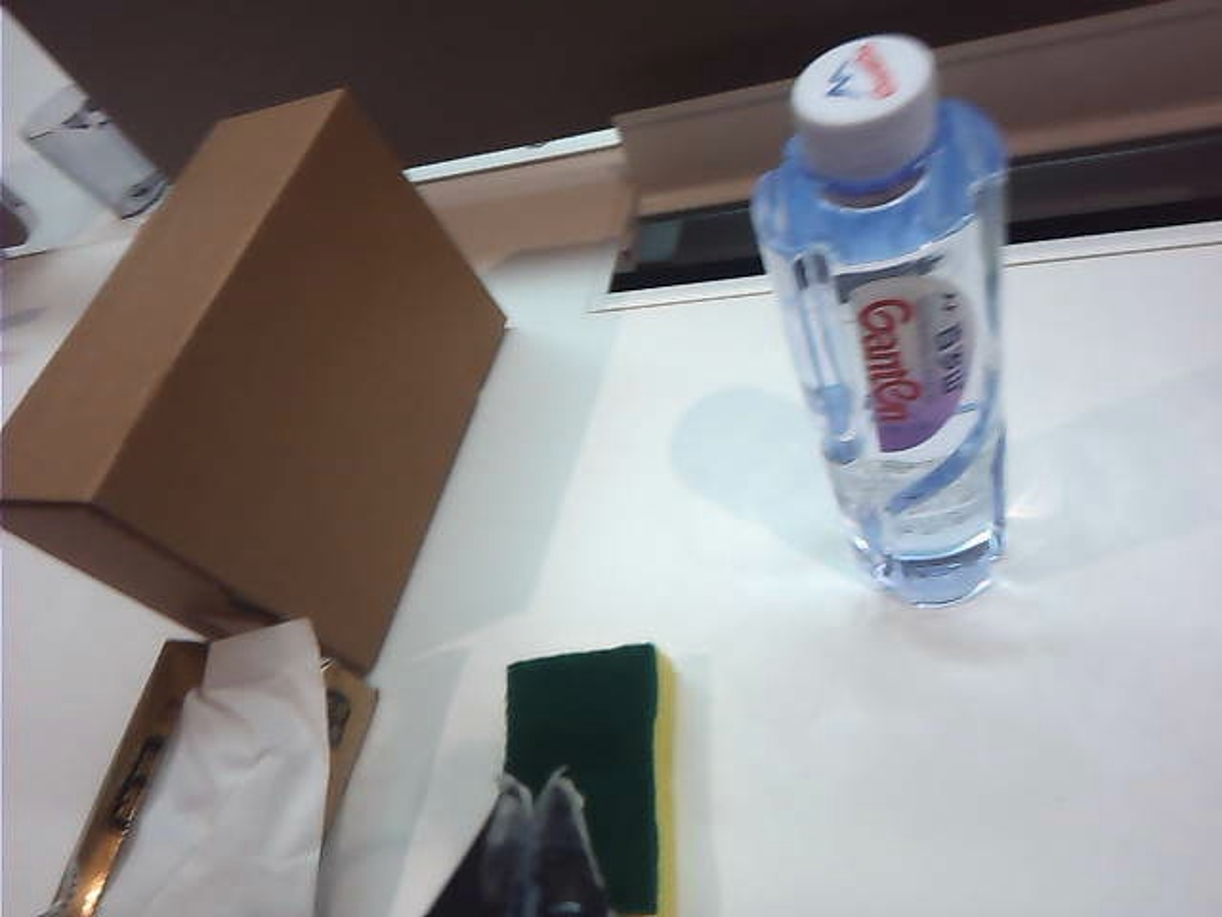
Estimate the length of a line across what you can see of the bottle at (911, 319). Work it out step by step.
Real size ≈ 5.8 cm
Edge pixels: (783, 319), (998, 320)
Apparent size = sqrt((998 - 783)^2 + (320 - 319)^2) = 215 px
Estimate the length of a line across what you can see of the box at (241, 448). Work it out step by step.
Real size ≈ 25.0 cm
Edge pixels: (155, 609), (395, 163)
Apparent size = sqrt((395 - 155)^2 + (609 - 163)^2) = 506 px
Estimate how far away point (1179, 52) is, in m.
0.445
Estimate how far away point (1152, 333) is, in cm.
39.9
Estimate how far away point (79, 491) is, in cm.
31.9
